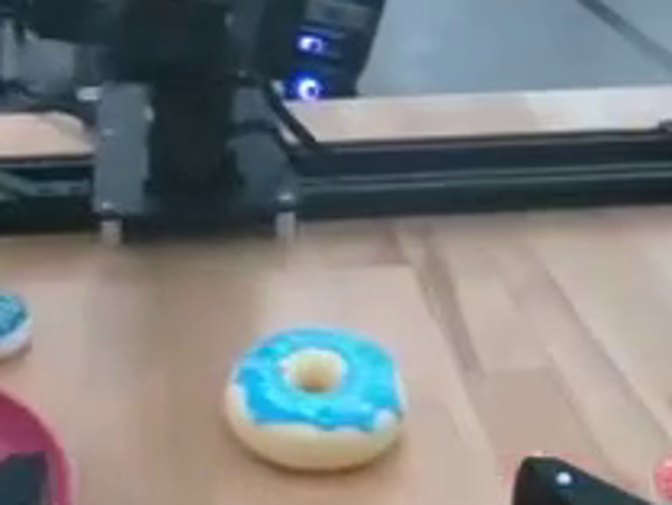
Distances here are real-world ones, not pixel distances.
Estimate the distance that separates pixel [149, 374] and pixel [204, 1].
Approximately 19.0 centimeters
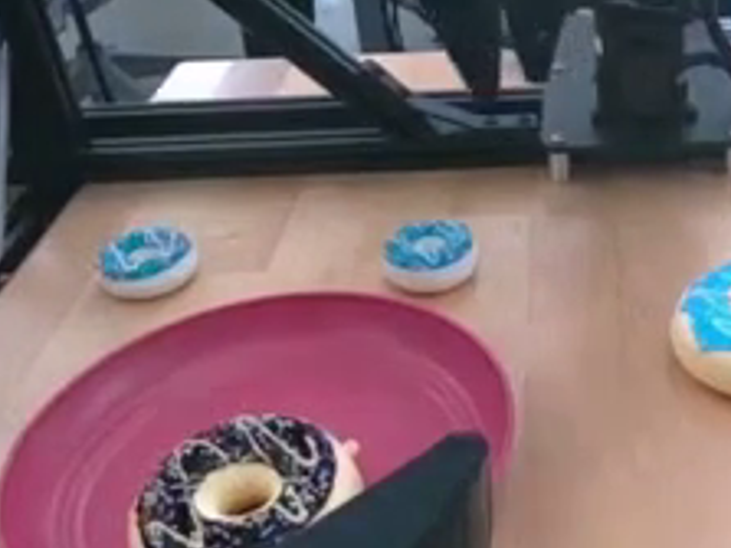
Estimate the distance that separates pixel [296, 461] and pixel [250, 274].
Approximately 20.8 centimeters
